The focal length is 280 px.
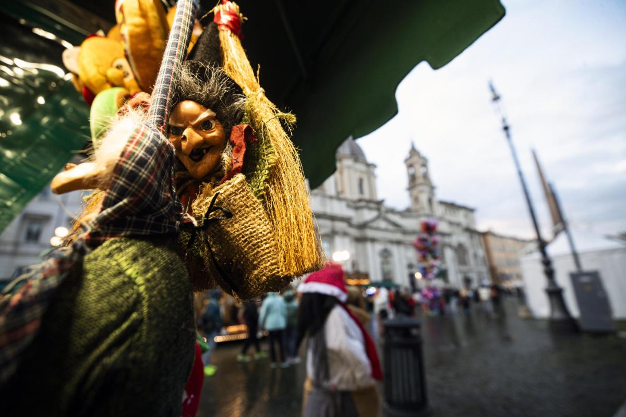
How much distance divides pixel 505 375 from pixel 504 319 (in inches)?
412

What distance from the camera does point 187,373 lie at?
29.7 inches

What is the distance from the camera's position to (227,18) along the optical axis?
3.81ft

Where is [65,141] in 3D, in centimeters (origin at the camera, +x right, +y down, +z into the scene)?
(-207, -56, 233)

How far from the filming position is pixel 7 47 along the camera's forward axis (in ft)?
7.02

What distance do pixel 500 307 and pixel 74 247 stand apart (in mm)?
24814

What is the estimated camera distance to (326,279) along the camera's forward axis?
2889mm

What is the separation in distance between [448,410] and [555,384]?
79.9 inches

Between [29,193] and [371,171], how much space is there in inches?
1420

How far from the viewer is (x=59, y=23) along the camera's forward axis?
6.75ft

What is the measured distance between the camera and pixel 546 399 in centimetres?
378

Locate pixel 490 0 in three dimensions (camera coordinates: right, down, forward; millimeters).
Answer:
(653, -764, 1022)

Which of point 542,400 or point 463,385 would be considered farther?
point 463,385

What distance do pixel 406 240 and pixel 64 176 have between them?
1545 inches

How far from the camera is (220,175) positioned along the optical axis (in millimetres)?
976

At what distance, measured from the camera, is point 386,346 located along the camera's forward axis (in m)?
3.84

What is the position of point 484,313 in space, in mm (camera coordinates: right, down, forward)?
(10625, 6497, 17203)

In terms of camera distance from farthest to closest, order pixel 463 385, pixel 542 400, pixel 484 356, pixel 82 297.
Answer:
1. pixel 484 356
2. pixel 463 385
3. pixel 542 400
4. pixel 82 297

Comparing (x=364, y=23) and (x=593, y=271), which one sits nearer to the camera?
(x=364, y=23)

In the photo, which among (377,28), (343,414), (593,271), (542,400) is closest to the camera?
(377,28)

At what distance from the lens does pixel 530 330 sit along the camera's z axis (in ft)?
30.8

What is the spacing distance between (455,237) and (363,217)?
2191 cm
